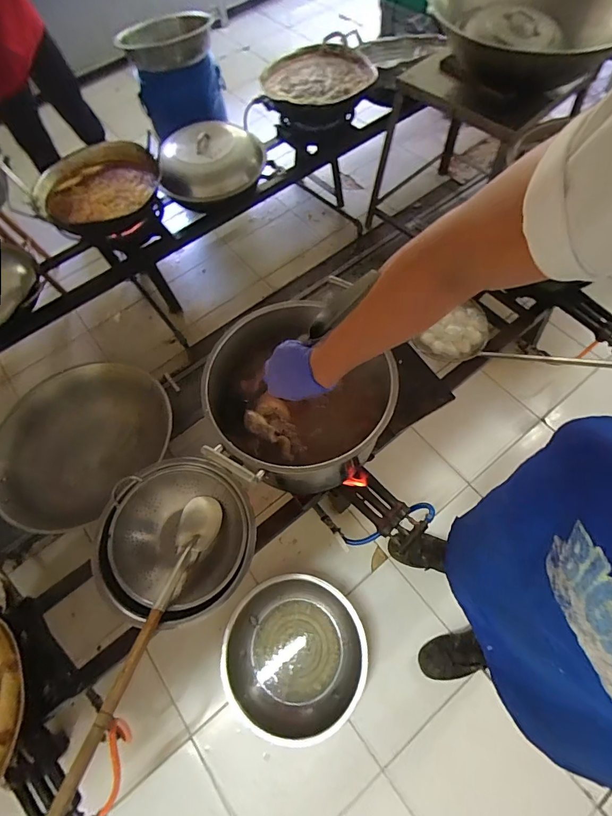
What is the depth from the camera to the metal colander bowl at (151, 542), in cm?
102.9
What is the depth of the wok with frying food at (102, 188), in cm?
140.9
